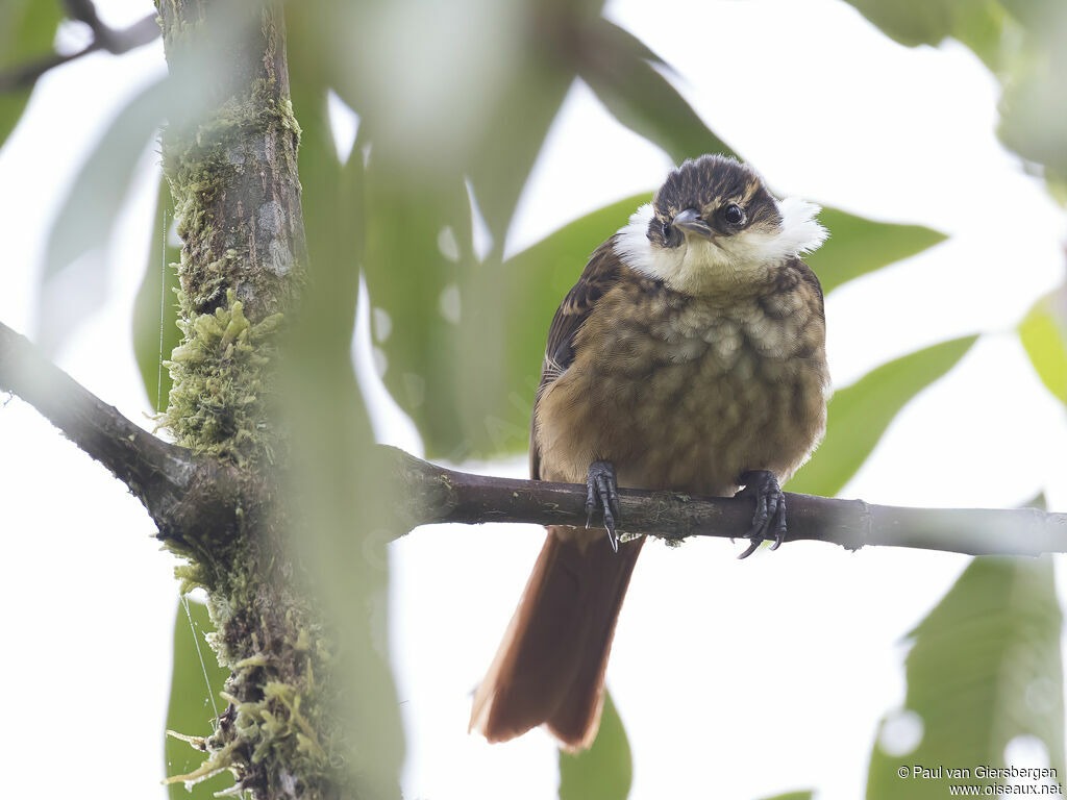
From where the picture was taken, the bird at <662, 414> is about 0.466 m away.
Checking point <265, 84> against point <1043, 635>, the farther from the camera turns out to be point <1043, 635>.
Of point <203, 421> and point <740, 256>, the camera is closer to point <203, 421>.
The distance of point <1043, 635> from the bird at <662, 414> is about 0.118 m.
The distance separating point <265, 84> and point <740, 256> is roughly 0.182 m.
